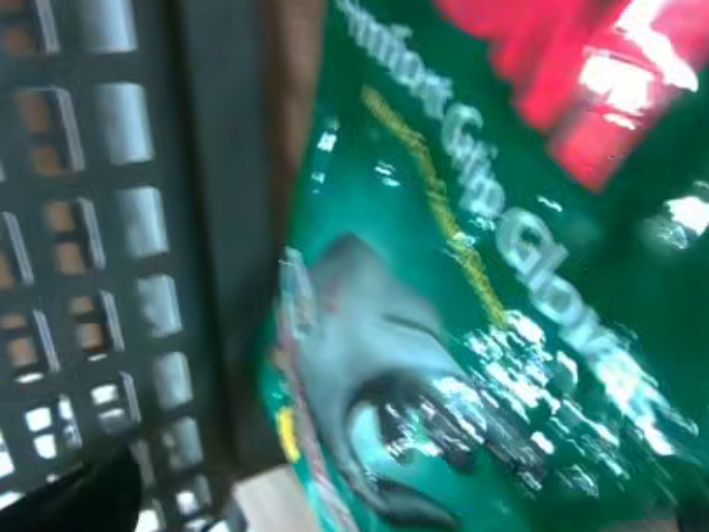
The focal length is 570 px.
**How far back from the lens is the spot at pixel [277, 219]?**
Roughly 24.2 centimetres.

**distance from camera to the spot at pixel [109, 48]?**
I'd say 19.2 centimetres.

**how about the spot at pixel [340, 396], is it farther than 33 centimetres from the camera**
no

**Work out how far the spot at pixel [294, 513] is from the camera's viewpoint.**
Roughly 31.4 centimetres from the viewpoint.

